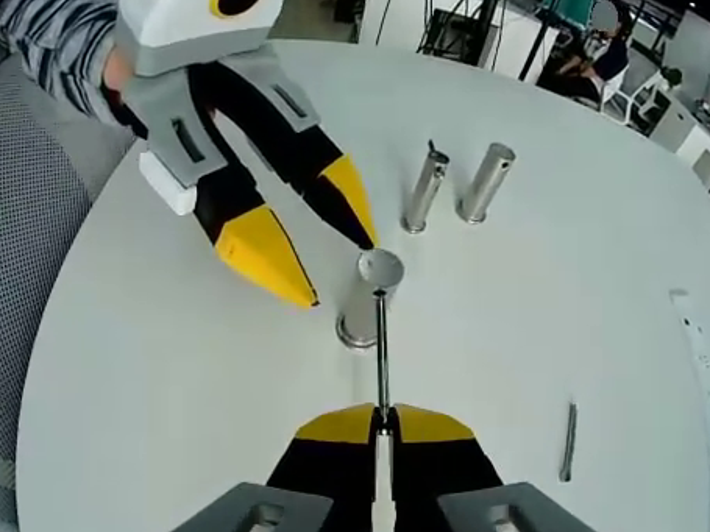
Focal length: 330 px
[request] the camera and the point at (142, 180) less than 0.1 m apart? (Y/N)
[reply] N.
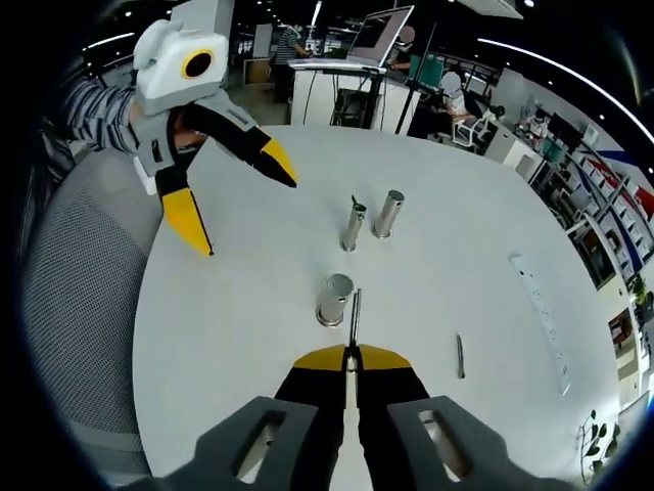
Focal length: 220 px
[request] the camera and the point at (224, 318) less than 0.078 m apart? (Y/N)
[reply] N.
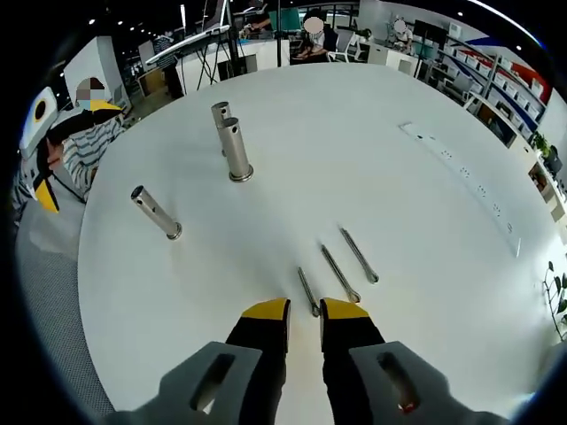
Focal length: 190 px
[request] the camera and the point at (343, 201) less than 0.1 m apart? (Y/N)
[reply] N.
